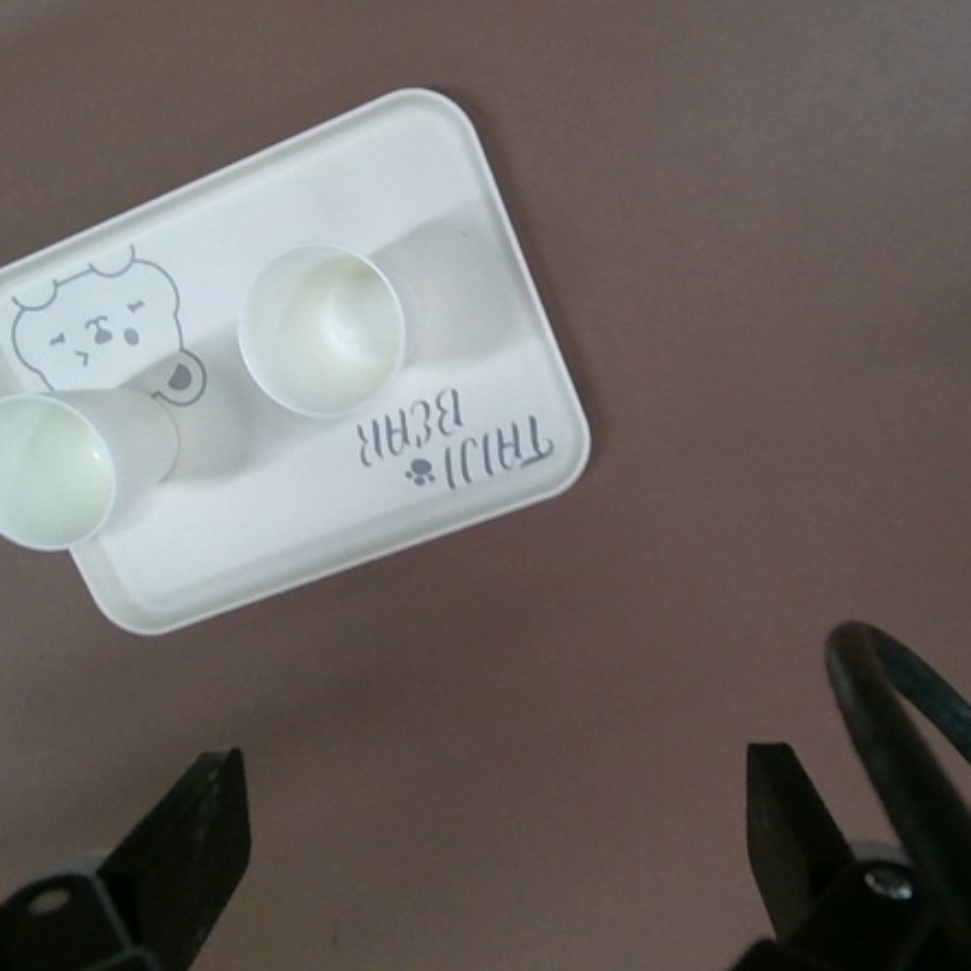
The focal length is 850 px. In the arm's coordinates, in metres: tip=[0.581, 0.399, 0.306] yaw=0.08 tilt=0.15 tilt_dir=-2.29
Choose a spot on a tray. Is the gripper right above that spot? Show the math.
Tray: pixel (275, 500)
Spot straight below the gripper: (586, 438)
Gap right in the picture ≈ -0.177 m
Gap up in the picture ≈ -0.039 m
Picture right, in the arm's axes = (cos(yaw), sin(yaw)) = (cos(0.08), sin(0.08)) = (0.997, 0.080)
Picture up, in the arm's axes = (-sin(yaw), cos(yaw)) = (-0.080, 0.997)
Move = gap right · picture right + gap up · picture up = -0.177 · (0.997, 0.080) + (-0.039) · (-0.080, 0.997) = (-0.173, -0.053) m
New position = tip + move = (0.581, 0.399) + (-0.173, -0.053) = (0.408, 0.346) m
Distance to move = √((-0.173)² + (-0.053)²) = 0.181 m
Lined up (within 0.02 m)? 0.181 ≥ 0.02, so no
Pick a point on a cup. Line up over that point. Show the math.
Cup: pixel (60, 461)
Spot straight below the gripper: (586, 438)
Gap right in the picture ≈ -0.266 m
Gap up in the picture ≈ -0.005 m
Picture right, in the arm's axes = (cos(yaw), sin(yaw)) = (cos(0.08), sin(0.08)) = (0.997, 0.080)
Picture up, in the arm's axes = (-sin(yaw), cos(yaw)) = (-0.080, 0.997)
Move = gap right · picture right + gap up · picture up = -0.266 · (0.997, 0.080) + (-0.005) · (-0.080, 0.997) = (-0.265, -0.026) m
New position = tip + move = (0.581, 0.399) + (-0.265, -0.026) = (0.316, 0.373) m
Distance to move = √((-0.265)² + (-0.026)²) = 0.266 m
Lined up before moving (within 0.02 m)? 0.266 ≥ 0.02, so no
